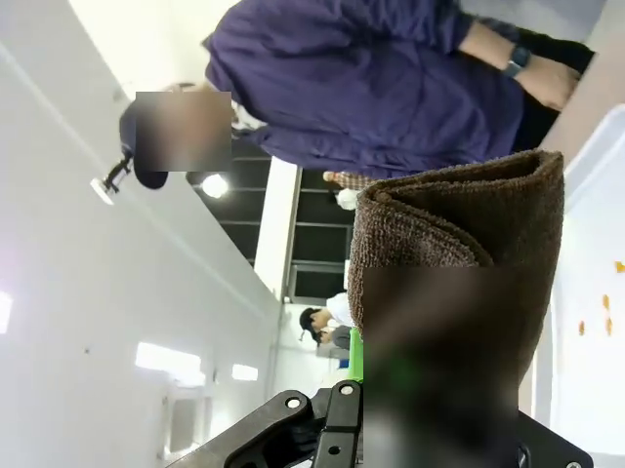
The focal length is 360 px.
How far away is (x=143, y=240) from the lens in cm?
229.7

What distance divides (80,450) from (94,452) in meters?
0.137

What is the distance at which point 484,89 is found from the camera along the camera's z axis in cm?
51.2

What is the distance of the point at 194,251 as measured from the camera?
10.129 ft

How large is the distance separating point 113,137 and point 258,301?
3520 mm

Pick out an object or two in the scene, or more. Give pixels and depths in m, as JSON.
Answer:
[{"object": "folded brown cloth", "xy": [459, 245], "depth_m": 0.092}]

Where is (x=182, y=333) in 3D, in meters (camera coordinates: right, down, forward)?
(-1.075, 0.770, 2.871)

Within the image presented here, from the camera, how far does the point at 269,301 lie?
5589 millimetres

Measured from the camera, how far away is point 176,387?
107.12 inches

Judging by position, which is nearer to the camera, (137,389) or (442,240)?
(442,240)

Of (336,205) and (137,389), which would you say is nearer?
(137,389)

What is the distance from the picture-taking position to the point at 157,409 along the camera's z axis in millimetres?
2406

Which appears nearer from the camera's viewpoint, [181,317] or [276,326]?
[181,317]

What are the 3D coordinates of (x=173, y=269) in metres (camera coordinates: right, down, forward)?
(-1.078, 0.202, 2.728)

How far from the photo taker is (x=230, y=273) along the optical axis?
13.015 feet

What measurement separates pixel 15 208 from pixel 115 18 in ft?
6.346

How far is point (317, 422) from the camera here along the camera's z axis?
92 mm

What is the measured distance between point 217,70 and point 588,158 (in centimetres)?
64.5
